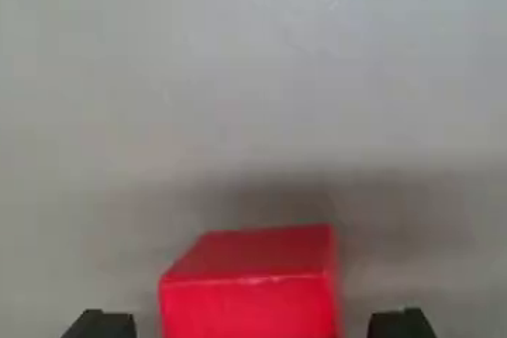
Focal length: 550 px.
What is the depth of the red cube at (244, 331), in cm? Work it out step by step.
Real span ≈ 4.5 cm
Edges: (164, 336), (338, 327)
Span in the image = sqrt((338 - 164)^2 + (336 - 327)^2) = 174 px
Depth = focal length * real span / span in the image = 550 * 4.5 / 174 = 14.2 cm
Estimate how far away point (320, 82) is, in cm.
18.8
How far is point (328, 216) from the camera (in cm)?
19.3
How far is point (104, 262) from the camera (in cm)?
20.3
